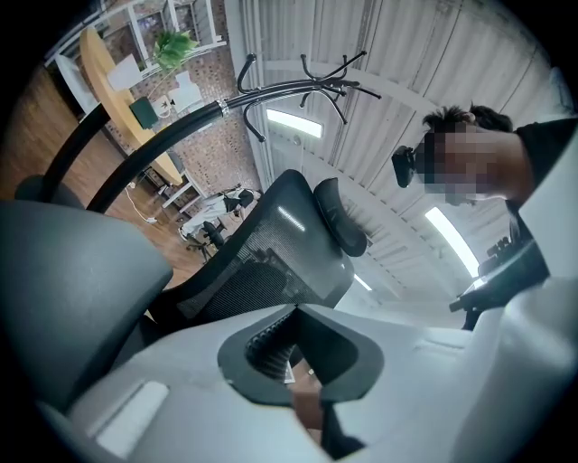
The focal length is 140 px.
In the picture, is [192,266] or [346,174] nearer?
[192,266]

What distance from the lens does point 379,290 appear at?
11.536ft

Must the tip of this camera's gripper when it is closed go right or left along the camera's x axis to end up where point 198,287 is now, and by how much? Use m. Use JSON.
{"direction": "left", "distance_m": 0.194}

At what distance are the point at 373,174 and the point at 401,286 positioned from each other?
3033 millimetres

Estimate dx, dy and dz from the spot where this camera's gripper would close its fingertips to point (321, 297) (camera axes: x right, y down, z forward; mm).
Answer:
(91, 169, 331)

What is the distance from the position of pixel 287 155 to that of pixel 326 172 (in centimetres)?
92.2

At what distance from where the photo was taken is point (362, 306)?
3.802 meters

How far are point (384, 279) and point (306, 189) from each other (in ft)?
12.589

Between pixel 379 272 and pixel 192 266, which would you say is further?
pixel 379 272

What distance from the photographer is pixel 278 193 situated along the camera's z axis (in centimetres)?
35.5

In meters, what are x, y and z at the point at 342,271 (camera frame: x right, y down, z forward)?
(0.204, 0.155, 0.526)

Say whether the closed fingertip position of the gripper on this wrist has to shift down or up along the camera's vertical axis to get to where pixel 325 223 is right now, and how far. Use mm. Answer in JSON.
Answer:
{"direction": "up", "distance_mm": 88}

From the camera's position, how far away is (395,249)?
8.254 ft

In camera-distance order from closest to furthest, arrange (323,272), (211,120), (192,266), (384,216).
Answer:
(211,120)
(323,272)
(192,266)
(384,216)

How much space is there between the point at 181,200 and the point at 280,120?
2569 millimetres

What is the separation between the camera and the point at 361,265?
3.438 metres

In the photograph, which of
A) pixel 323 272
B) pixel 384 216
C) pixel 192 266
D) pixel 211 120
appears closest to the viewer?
pixel 211 120

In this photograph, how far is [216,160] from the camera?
100.49 inches

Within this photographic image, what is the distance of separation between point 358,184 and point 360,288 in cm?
321.7

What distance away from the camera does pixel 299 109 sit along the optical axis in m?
1.870

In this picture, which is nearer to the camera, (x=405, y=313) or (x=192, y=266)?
(x=192, y=266)

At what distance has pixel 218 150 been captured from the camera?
243.2 centimetres

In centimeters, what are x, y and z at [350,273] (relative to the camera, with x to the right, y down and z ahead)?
(25.7, 17.6, 56.2)

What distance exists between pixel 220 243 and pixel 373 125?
9.537 ft

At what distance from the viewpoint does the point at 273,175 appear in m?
3.527

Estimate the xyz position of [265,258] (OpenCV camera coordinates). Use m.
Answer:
(-0.064, 0.060, 0.325)

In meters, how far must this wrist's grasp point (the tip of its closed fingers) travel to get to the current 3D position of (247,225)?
0.235
